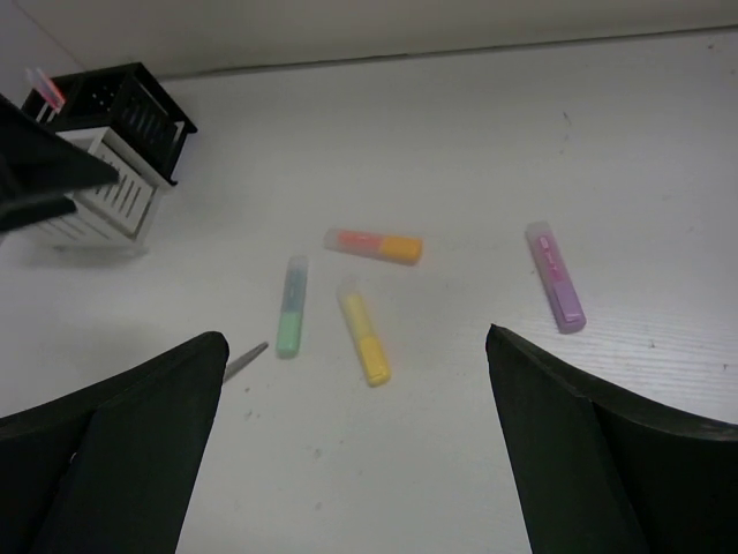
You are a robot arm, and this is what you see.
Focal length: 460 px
Operator: Give the coordinates of the scissors relative to where the fingertips meet when the gripper is closed, in cm, camera axes x forward, y right, z up.
Robot: 35.8, -12.8, -6.4
